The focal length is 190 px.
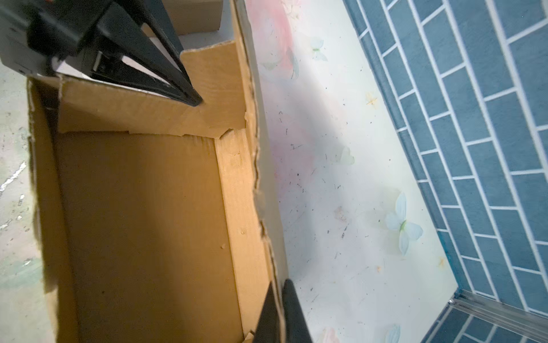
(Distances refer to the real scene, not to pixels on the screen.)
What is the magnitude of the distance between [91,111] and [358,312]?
0.450 m

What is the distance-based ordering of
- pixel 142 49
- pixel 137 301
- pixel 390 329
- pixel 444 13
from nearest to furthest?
pixel 142 49, pixel 137 301, pixel 444 13, pixel 390 329

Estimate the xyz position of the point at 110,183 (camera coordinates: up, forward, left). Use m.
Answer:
(-0.003, 0.194, 0.169)

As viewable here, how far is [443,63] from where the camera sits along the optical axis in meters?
0.340

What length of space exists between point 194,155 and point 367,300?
37.8cm

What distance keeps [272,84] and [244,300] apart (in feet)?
1.016

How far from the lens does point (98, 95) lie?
15.3cm

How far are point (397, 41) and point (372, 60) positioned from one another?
6.0 cm

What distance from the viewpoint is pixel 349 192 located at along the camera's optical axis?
14.29 inches

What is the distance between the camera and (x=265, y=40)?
32.5cm

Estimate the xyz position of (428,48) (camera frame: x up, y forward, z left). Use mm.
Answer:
(221, 348, -270)

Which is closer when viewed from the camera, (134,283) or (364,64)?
(134,283)

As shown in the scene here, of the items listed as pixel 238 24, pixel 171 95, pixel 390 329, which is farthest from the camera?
pixel 390 329

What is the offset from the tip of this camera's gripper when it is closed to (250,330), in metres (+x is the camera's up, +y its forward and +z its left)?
(-0.139, 0.165, 0.037)

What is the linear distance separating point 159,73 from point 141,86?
0.082 ft

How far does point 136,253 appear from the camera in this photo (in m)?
0.201

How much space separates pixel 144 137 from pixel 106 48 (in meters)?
0.107

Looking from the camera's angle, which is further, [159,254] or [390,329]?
[390,329]

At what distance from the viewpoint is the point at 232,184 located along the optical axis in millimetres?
262

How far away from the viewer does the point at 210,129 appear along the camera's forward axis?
9.45 inches

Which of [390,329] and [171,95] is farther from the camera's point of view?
[390,329]

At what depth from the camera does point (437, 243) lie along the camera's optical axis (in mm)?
445

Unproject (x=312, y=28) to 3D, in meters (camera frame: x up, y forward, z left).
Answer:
(0.269, 0.366, -0.065)

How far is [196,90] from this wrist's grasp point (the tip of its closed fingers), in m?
0.166

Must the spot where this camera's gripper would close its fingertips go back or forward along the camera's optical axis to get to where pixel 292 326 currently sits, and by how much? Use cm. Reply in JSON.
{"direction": "back", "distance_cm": 2.8}

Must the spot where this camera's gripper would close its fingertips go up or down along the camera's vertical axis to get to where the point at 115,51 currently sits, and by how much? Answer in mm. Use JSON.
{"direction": "up", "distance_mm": 129}

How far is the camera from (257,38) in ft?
1.051
